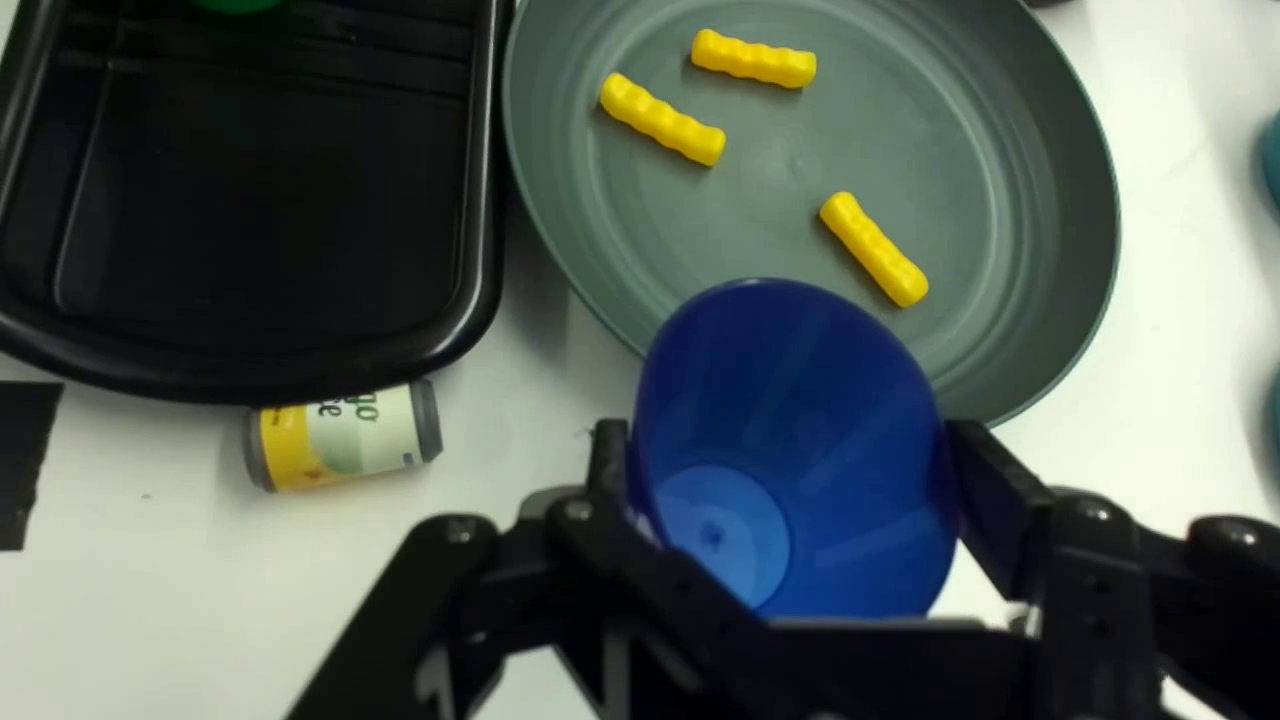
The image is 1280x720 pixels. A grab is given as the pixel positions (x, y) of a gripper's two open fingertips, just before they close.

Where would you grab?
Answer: [[840, 277], [891, 232]]

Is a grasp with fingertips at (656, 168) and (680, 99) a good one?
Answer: Yes

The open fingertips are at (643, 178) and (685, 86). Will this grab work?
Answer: Yes

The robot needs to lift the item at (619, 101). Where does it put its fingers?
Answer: [[640, 158], [676, 98]]

